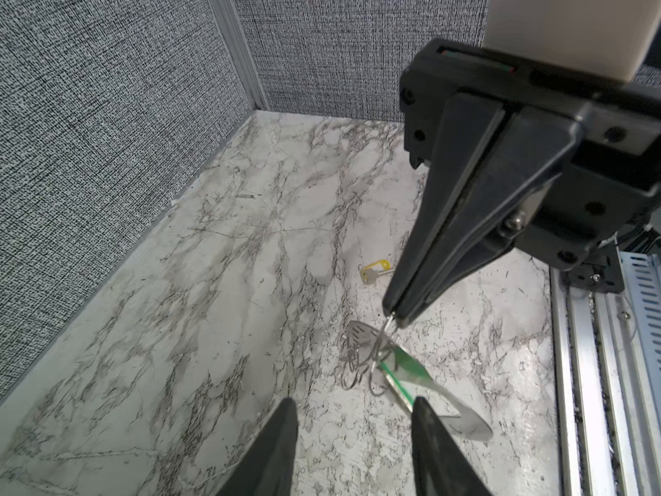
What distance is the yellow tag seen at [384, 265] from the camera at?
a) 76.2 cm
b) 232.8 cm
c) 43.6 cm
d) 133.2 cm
c)
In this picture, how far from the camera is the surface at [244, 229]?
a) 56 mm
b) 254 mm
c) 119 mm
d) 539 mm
d)
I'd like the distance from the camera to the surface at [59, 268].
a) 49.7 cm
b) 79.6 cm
a)
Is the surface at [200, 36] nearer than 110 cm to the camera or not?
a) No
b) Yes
b)
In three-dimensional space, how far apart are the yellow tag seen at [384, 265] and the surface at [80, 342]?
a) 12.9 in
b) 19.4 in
b)
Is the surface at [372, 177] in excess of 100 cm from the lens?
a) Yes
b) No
b)
